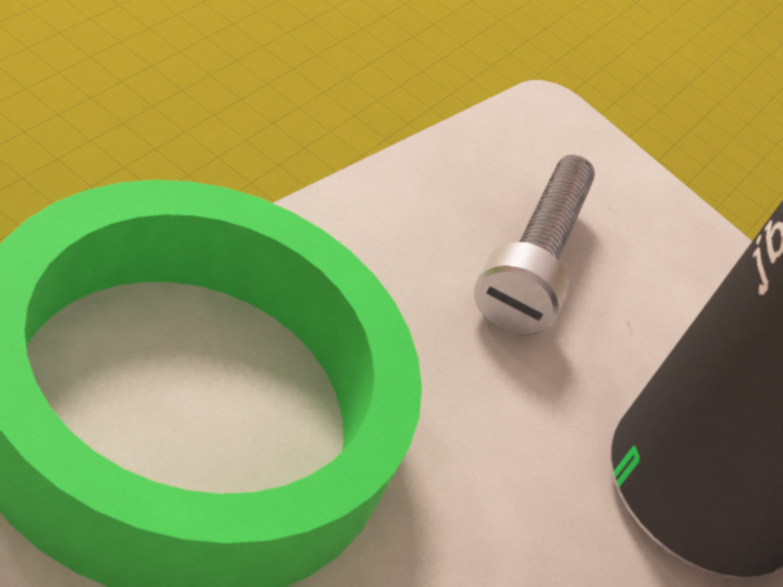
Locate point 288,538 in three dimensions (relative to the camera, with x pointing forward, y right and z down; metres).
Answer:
(0.266, -0.020, 0.048)

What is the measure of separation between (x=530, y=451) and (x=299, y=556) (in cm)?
7.9

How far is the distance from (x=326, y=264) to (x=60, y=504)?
8.9 centimetres

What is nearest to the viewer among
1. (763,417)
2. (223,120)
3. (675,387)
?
(763,417)

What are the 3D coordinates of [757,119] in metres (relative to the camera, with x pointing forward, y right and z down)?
(0.464, 0.126, -0.060)

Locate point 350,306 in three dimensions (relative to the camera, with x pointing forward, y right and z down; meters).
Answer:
(0.312, -0.009, 0.003)

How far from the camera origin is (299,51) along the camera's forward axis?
40.9cm

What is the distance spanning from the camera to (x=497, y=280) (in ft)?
1.133

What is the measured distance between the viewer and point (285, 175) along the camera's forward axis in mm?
370

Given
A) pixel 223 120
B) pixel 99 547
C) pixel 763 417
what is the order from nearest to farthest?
pixel 99 547
pixel 763 417
pixel 223 120

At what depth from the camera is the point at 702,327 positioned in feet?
0.987

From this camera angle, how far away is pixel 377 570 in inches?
11.63

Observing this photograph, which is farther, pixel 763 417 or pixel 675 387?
pixel 675 387

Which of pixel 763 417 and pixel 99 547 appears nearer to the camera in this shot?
pixel 99 547

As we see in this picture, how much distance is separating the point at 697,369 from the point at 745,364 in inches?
0.64

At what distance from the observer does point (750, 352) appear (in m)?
0.282

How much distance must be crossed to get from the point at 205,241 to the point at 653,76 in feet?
0.666

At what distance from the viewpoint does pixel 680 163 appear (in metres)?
0.433

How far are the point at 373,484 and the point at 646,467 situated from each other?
7.3 centimetres

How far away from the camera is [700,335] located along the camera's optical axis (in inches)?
11.83

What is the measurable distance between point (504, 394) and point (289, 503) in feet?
0.289

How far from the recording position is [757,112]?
1.532 ft
